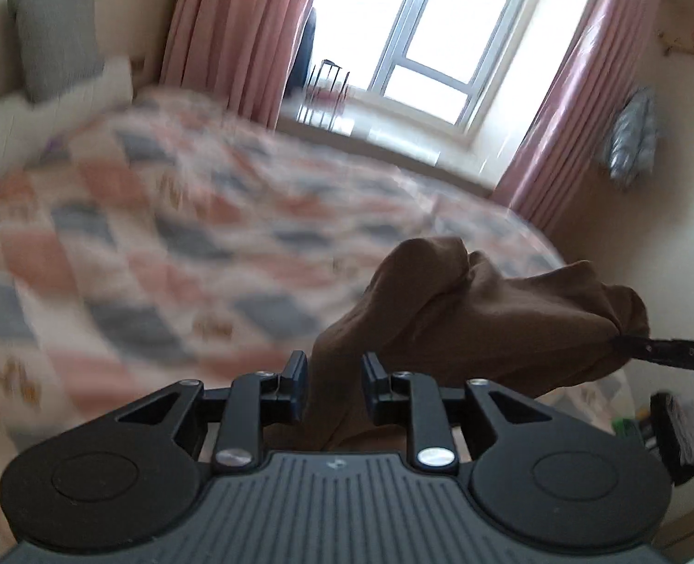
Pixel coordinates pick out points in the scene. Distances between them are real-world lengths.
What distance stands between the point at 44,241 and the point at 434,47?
243.9 cm

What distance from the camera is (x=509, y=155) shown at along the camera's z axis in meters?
1.867

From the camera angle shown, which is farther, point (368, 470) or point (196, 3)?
point (196, 3)

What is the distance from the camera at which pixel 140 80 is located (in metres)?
1.385

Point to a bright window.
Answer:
(439, 46)

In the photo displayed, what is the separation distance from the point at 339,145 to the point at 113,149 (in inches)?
54.08

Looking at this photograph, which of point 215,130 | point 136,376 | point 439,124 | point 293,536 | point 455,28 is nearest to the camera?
point 293,536

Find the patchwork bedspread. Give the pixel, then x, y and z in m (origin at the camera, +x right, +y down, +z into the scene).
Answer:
[167,221], at (-0.398, -0.133, 0.696)

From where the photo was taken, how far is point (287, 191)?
3.270 ft

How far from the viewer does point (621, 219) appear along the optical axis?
64.16 inches

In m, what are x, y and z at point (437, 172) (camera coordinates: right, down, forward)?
(0.535, -0.648, 1.953)

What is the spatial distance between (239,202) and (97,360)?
570mm

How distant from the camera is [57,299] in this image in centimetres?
43.4

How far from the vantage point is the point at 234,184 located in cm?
92.2

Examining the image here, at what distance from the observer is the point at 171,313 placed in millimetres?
581

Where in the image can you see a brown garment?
(462, 314)

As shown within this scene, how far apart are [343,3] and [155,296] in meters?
2.157

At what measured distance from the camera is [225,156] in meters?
0.988

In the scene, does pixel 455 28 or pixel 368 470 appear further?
pixel 455 28

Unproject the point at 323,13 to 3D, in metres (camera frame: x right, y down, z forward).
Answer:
(-0.137, -1.715, 1.747)
